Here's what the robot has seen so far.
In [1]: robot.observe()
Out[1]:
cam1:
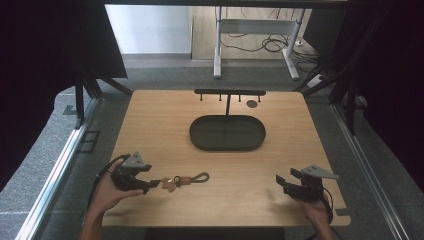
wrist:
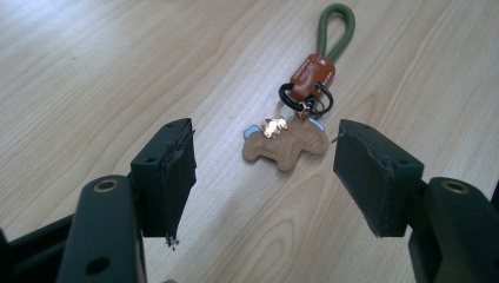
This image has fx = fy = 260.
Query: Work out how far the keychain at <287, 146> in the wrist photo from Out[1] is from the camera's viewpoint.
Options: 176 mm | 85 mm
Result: 176 mm
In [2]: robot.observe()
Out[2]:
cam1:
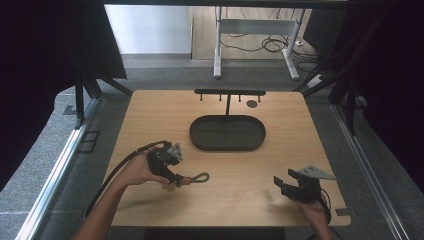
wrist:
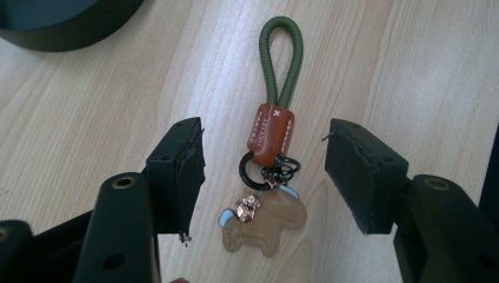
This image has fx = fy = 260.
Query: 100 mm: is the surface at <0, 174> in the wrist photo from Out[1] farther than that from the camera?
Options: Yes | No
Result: Yes
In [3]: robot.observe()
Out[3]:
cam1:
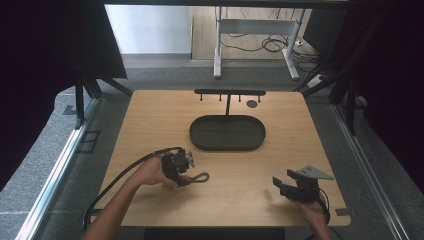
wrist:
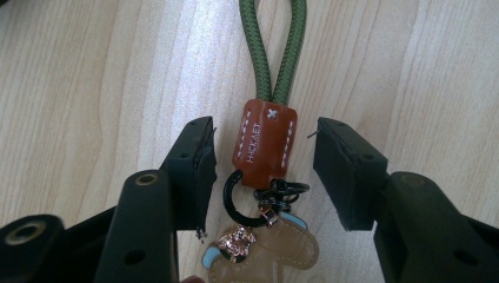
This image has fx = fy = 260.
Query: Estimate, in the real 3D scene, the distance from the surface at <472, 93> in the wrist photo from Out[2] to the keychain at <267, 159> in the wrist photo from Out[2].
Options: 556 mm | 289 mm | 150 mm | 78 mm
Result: 150 mm
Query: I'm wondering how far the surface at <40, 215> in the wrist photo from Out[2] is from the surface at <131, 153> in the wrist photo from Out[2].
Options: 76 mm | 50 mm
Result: 76 mm
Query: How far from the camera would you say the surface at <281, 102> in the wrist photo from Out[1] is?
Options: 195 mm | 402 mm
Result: 195 mm
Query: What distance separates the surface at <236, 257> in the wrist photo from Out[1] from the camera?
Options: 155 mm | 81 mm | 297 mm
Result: 155 mm
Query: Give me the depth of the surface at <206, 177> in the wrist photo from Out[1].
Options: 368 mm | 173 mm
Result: 173 mm
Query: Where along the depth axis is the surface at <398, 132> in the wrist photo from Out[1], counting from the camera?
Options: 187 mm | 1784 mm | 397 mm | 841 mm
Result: 187 mm
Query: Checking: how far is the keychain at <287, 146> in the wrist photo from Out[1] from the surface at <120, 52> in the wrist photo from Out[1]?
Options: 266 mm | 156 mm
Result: 156 mm
